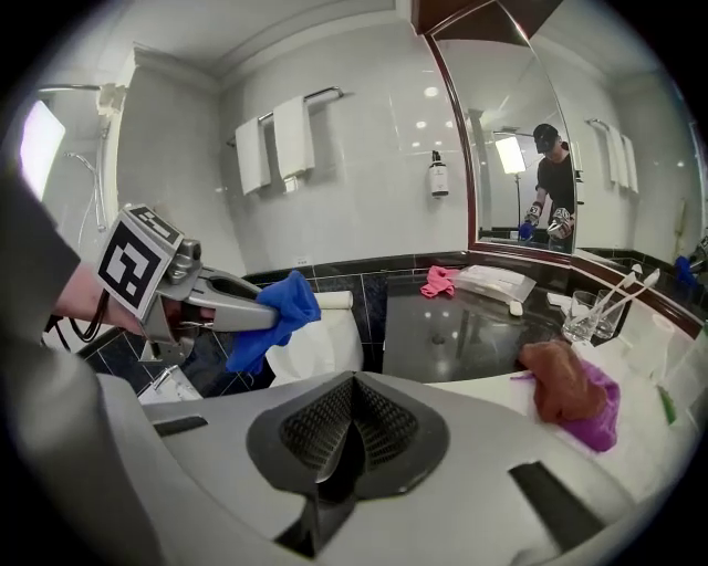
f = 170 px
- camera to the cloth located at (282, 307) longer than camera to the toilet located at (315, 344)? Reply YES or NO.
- NO
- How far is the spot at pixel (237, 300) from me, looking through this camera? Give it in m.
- That's 0.147 metres.
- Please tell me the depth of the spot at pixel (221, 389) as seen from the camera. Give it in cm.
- Depth: 64.3 centimetres.
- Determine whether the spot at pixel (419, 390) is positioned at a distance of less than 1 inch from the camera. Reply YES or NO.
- NO
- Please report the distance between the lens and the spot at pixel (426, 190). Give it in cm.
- It's 56.6 centimetres away.
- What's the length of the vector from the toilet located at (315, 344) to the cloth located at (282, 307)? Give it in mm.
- 485 millimetres
